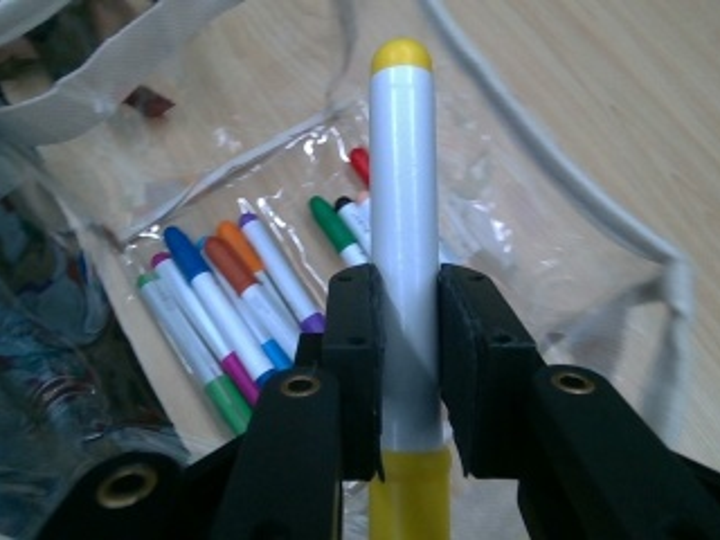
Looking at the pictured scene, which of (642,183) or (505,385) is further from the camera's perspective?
(642,183)

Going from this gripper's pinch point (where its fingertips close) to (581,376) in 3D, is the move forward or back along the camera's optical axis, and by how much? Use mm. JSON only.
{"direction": "back", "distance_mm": 40}

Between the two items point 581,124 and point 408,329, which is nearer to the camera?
point 408,329

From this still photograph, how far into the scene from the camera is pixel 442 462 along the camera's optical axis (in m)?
0.10

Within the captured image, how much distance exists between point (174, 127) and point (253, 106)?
2.48 inches

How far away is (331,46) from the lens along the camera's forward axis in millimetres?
414

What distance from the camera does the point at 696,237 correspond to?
36.9 centimetres

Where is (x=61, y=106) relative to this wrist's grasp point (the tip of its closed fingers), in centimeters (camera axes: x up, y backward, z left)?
(7.1, -8.2, 12.8)

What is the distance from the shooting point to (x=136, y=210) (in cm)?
35.4

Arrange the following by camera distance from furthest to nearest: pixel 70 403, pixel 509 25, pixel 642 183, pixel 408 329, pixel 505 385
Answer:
pixel 509 25 → pixel 642 183 → pixel 70 403 → pixel 408 329 → pixel 505 385

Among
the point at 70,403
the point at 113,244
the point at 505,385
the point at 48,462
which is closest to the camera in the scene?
the point at 505,385

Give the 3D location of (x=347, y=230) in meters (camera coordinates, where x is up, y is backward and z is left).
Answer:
(0.028, -0.343, 0.009)

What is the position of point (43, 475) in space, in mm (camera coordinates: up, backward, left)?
(-121, -286, 186)

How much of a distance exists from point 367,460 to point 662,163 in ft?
1.35

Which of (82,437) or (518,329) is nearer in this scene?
(518,329)

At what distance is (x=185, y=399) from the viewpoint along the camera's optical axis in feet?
1.03

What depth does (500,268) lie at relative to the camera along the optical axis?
0.35 metres

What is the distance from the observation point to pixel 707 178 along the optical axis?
38.6 centimetres

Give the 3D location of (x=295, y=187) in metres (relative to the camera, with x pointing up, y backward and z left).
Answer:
(0.061, -0.366, 0.048)

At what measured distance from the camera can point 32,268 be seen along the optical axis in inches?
13.79

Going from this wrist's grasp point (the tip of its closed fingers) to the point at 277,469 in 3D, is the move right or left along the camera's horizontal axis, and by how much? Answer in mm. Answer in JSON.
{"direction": "left", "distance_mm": 19}

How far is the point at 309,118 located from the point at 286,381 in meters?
0.34

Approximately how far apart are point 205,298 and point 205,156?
4.67 inches

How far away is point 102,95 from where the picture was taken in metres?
0.21

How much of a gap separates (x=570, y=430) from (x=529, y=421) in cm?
1.3

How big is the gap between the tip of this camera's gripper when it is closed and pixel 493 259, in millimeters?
259

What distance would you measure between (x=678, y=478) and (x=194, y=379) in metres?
0.30
